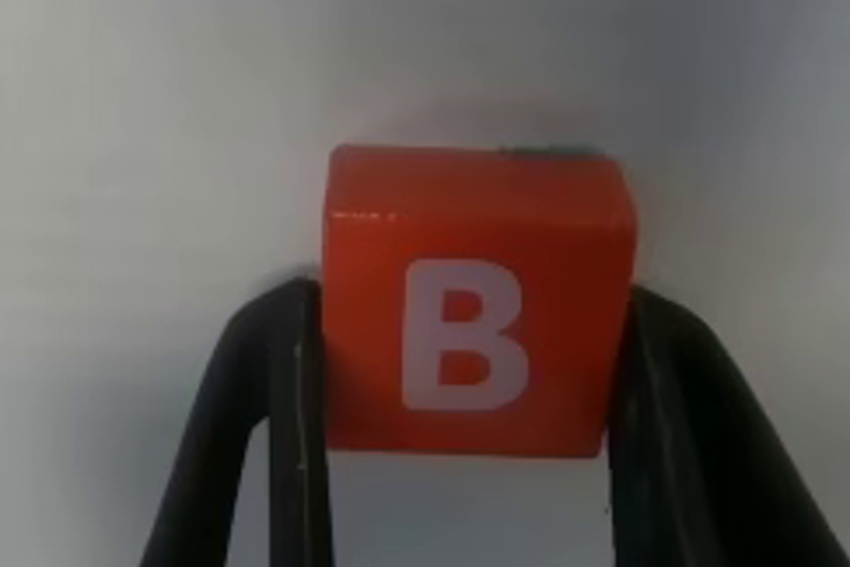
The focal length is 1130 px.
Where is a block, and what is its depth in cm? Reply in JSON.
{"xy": [477, 250], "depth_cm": 10.9}
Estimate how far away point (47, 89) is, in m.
0.116
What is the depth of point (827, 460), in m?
0.140
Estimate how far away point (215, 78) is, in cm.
11.5
